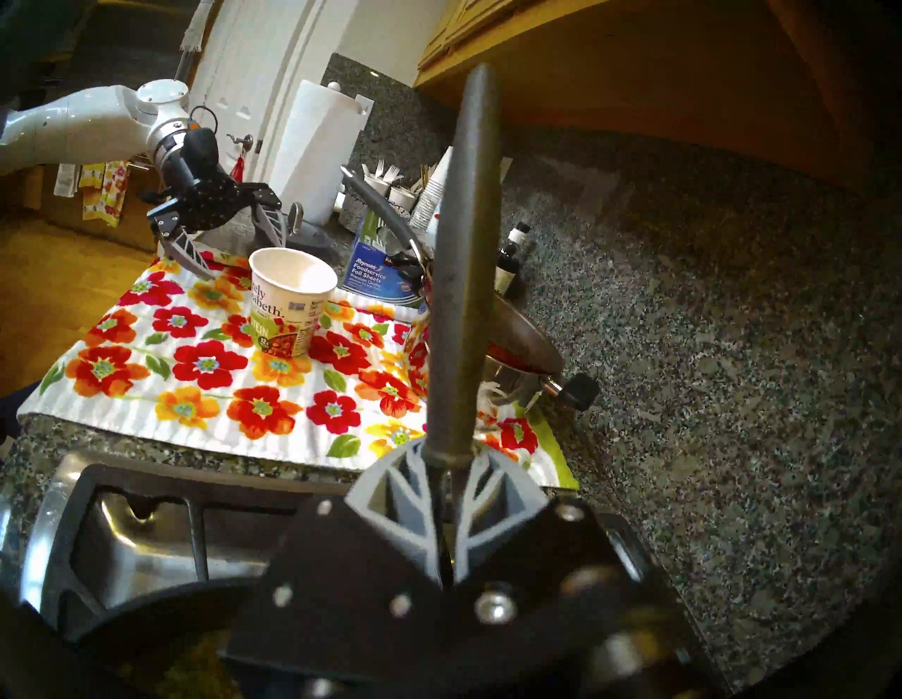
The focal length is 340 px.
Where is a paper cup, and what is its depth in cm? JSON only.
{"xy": [280, 328], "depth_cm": 34.3}
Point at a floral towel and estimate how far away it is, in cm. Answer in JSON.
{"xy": [170, 367], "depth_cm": 28.3}
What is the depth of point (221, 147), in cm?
140.4
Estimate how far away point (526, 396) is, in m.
0.395
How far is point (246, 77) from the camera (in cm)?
127.6
